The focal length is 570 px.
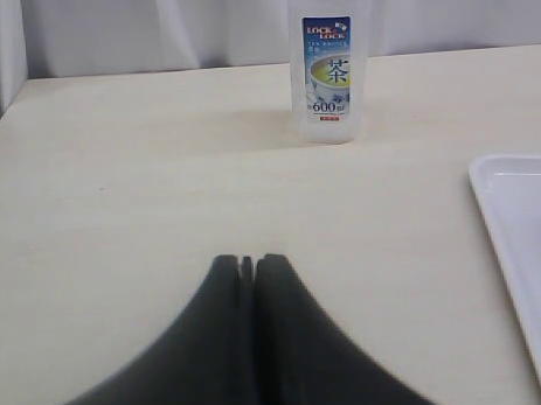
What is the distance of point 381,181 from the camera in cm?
47.4

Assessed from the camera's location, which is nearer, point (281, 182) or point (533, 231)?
point (533, 231)

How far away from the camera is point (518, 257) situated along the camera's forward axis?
39.7 cm

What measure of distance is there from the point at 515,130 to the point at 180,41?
366mm

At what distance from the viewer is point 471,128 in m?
0.533

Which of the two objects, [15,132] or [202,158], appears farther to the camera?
[15,132]

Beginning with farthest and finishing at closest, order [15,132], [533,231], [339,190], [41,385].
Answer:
[15,132], [339,190], [533,231], [41,385]

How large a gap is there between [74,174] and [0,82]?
187mm

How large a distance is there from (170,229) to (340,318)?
0.151m

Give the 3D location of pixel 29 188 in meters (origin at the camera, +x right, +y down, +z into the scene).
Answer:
(-0.205, -0.012, 0.488)

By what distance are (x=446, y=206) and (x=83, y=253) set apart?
0.273 meters

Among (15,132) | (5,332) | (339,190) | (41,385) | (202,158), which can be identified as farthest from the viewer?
(15,132)

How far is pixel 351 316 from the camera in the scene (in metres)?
0.361

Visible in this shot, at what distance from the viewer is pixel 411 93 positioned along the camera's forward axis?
23.45 inches

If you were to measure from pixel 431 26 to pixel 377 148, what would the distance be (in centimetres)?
23.4

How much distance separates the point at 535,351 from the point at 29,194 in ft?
1.279

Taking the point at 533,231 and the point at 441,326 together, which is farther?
the point at 533,231

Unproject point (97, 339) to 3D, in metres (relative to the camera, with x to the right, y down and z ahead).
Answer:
(-0.106, 0.083, 0.356)

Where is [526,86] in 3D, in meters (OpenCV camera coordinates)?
(0.263, -0.119, 0.596)

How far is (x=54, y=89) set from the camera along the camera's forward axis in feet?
2.106

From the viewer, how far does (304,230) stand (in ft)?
1.407

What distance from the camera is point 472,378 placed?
32.4 centimetres

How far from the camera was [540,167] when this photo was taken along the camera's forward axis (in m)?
0.475
